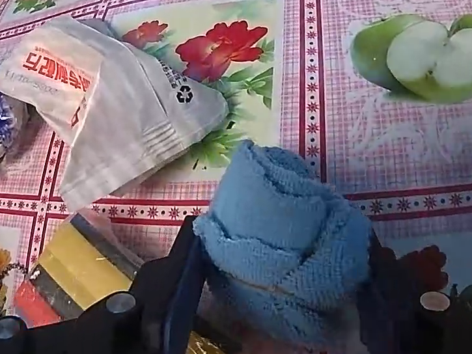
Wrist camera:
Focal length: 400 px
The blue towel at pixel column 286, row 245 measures 0.04 metres across.
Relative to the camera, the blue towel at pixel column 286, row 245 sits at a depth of 0.09 metres.
